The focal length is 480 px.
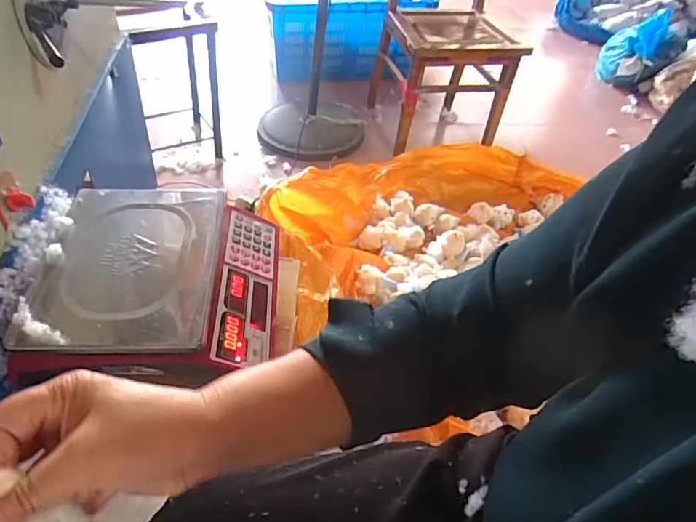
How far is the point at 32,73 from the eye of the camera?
0.68 metres

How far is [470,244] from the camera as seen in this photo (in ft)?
4.73

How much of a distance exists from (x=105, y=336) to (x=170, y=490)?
1.102 feet

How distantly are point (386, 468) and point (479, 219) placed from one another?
123.9 centimetres

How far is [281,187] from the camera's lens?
1.21m

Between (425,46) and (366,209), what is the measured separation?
0.60 metres

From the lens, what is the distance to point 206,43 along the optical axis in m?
1.43

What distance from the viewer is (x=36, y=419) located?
230 millimetres

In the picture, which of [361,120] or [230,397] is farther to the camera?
[361,120]

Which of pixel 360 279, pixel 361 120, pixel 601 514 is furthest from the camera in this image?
pixel 361 120

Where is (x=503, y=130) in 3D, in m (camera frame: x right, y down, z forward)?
(0.694, -0.592, 2.263)

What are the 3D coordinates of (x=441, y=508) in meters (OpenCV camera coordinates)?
(0.077, 0.210, 0.415)

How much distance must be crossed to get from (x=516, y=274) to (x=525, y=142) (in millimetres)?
2215

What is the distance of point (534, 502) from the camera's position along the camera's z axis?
237 mm

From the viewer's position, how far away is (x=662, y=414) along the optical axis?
7.73 inches

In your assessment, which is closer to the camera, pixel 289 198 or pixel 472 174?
pixel 289 198

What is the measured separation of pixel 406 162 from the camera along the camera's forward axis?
1.70m

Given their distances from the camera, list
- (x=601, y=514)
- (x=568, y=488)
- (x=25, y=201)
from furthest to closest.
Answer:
1. (x=25, y=201)
2. (x=568, y=488)
3. (x=601, y=514)

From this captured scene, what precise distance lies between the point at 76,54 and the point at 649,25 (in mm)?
2483

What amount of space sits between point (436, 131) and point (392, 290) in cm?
115.9

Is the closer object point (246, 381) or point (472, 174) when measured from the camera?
point (246, 381)

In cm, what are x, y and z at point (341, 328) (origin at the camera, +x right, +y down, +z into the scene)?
(-0.6, 4.8, 34.7)

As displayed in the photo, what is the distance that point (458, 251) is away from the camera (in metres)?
1.42
